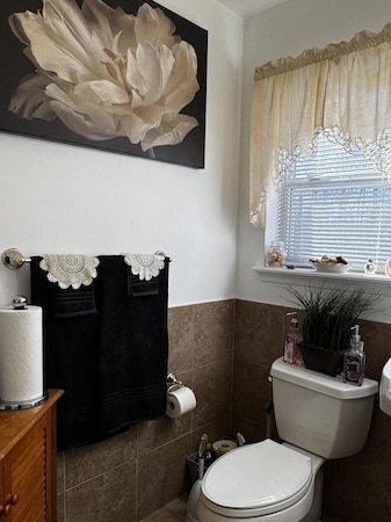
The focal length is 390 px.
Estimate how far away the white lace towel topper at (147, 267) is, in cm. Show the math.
Edge pixels: (124, 261), (165, 260)
Real span ≈ 17.2 cm
Span in pixels = sqrt((165 - 124)^2 + (261 - 260)^2) = 41 px
Distance = focal length * real span / span in pixels = 390 * 17.2 / 41 = 163.6 cm
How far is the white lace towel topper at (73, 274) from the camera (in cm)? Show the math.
Edge pixels: (39, 264), (98, 265)
Real span ≈ 21.6 cm
Span in pixels = sqrt((98 - 39)^2 + (265 - 264)^2) = 59 px
Distance = focal length * real span / span in pixels = 390 * 21.6 / 59 = 142.8 cm
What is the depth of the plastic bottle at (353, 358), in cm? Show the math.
Edge pixels: (358, 325), (353, 384)
Real span ≈ 24.5 cm
Span in pixels = sqrt((358 - 353)^2 + (384 - 325)^2) = 59 px
Distance = focal length * real span / span in pixels = 390 * 24.5 / 59 = 161.9 cm
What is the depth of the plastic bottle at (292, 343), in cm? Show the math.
Edge pixels: (289, 313), (292, 365)
Real span ≈ 24.0 cm
Span in pixels = sqrt((292 - 289)^2 + (365 - 313)^2) = 52 px
Distance = focal length * real span / span in pixels = 390 * 24.0 / 52 = 180.0 cm
